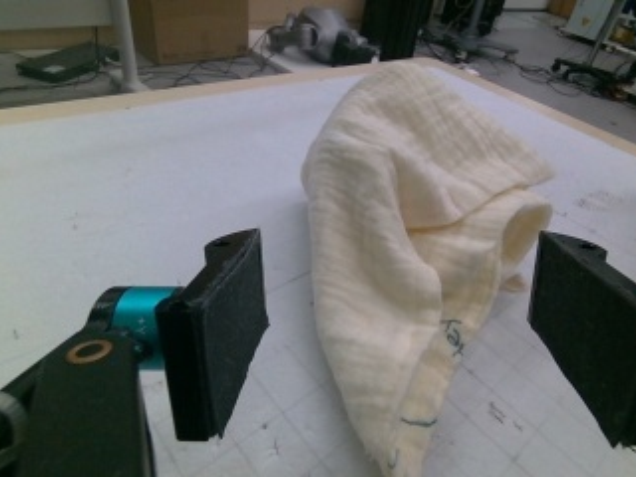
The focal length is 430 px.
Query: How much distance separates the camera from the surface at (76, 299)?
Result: Around 204 millimetres.
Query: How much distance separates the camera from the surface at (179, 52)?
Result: Around 2220 millimetres.
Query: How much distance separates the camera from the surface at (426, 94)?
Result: Around 227 millimetres.
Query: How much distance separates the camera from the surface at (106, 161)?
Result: Around 294 millimetres.
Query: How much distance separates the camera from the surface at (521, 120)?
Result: Around 453 millimetres.
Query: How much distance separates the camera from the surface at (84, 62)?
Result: Around 1967 millimetres.
